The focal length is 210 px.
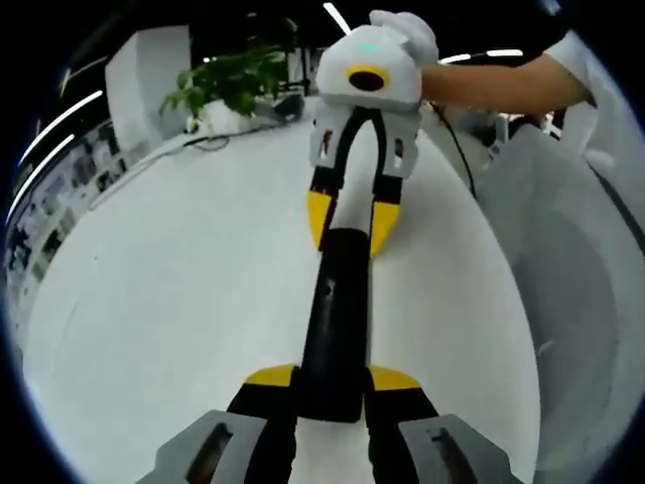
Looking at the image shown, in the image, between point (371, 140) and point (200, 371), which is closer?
point (200, 371)

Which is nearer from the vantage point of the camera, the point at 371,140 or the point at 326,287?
the point at 326,287

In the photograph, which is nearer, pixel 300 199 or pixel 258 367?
pixel 258 367

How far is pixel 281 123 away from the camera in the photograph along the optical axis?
0.515 m

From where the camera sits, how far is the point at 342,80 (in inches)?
4.31

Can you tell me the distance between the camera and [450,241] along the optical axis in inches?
7.93

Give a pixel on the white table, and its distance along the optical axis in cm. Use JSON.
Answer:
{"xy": [171, 292], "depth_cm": 16.3}

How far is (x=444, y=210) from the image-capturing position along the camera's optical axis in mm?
237

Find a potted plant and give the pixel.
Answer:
(227, 86)

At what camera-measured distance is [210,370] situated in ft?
0.396

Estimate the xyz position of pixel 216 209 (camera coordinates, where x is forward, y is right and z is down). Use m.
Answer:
(0.250, -0.156, -0.067)

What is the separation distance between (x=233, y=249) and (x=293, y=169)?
0.176 m

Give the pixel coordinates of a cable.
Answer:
[199, 140]

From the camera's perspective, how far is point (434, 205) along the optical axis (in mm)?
245

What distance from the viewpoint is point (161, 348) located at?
0.126 m

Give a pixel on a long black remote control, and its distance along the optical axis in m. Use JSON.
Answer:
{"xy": [333, 323], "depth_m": 0.126}

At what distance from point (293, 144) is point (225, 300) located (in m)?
0.368

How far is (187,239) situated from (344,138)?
0.205 m

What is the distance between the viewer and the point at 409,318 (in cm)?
14.9

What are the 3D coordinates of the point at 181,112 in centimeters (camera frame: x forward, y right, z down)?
(103.3, -116.5, -113.1)

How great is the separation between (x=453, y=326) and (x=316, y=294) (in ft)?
0.353
